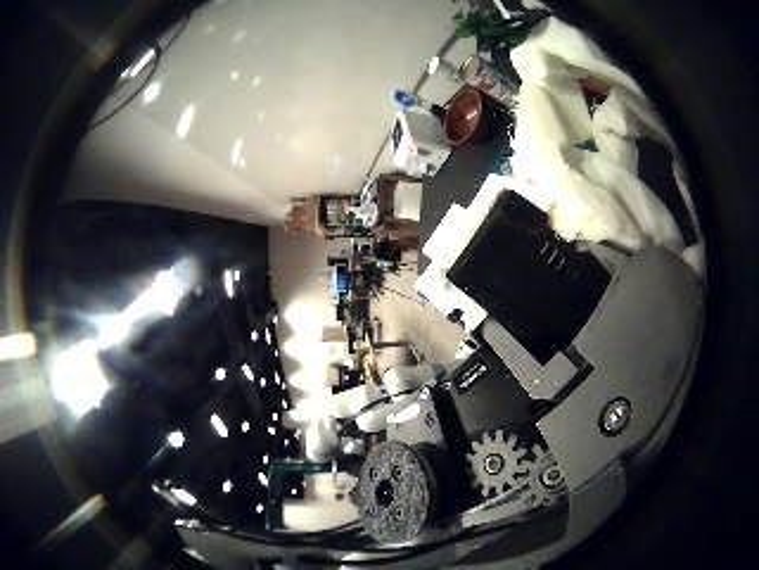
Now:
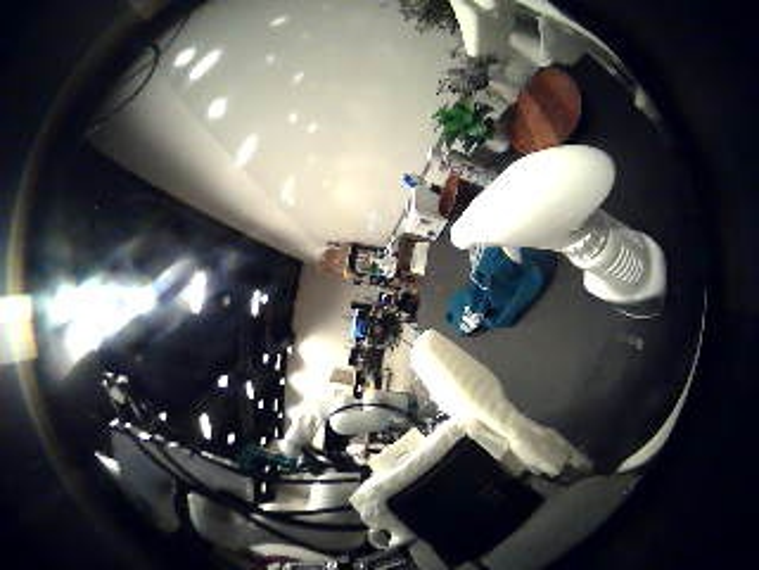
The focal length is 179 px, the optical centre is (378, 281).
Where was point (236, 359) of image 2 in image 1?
[227, 347]
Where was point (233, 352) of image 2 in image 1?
[222, 341]
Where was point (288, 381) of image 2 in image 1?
[282, 351]
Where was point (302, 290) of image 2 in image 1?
[272, 256]
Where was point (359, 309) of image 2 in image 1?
[337, 265]
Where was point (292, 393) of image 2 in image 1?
[289, 361]
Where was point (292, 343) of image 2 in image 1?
[276, 312]
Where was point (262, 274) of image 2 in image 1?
[230, 252]
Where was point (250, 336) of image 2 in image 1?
[233, 318]
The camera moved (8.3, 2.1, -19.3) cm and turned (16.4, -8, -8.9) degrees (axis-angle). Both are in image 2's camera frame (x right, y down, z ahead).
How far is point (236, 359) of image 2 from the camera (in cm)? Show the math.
Match in image 1: (227, 347)
Lens distortion: too large to triangulate
Depth by eye ≈ 317.4 cm
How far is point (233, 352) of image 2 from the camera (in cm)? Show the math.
Match in image 1: (222, 341)
Lens distortion: too large to triangulate
Depth by eye ≈ 311.9 cm
